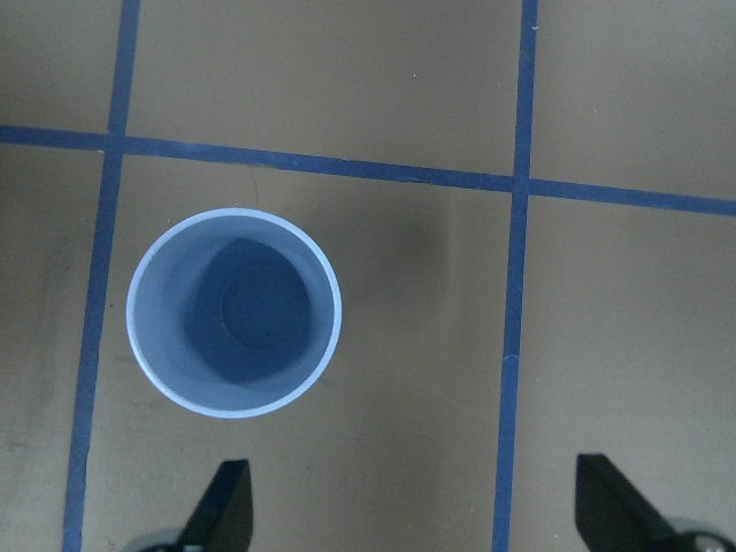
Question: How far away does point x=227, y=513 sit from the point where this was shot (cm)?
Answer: Estimated at 12.0 centimeters.

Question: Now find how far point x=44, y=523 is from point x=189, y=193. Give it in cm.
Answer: About 19.2 centimeters.

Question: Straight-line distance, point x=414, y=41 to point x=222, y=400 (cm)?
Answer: Best guess: 23.0 centimeters.

